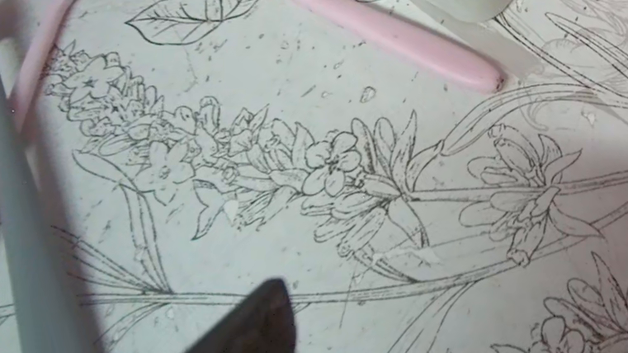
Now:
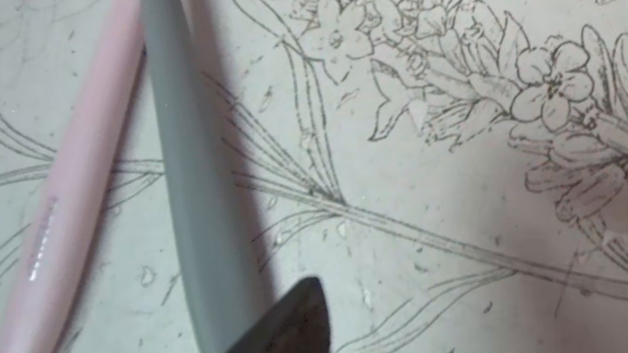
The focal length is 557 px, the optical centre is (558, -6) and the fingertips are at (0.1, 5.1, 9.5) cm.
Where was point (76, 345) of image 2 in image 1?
out of view
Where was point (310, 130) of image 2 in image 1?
[143, 245]
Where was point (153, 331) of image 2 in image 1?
out of view
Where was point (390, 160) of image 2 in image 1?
[209, 250]
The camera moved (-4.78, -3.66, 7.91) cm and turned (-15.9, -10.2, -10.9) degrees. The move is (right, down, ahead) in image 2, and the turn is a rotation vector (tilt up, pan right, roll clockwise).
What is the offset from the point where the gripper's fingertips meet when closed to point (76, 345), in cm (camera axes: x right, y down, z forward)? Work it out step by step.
Match in image 1: out of view, so can't triangulate
Depth ~ 14.1 cm
Right of the camera ~ -12.2 cm
Down from the camera ~ 8.3 cm
From the fingertips = (right, down, depth) - fingertips = (-12.2, 8.3, 14.1) - (0.1, 5.1, 9.5) = (-12.3, 3.2, 4.6) cm
If I closed now, would that point be between the fingertips? no
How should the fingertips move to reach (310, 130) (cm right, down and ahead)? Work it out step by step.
Match in image 1: (143, 245)
Lens distortion: small, but non-square pixels can throw off triangulation
Depth ~ 14.9 cm
Right of the camera ~ -6.6 cm
Down from the camera ~ 3.4 cm
From the fingertips = (right, down, depth) - fingertips = (-6.6, 3.4, 14.9) - (0.1, 5.1, 9.5) = (-6.7, -1.7, 5.4) cm
If I closed now, would that point be between the fingertips? no
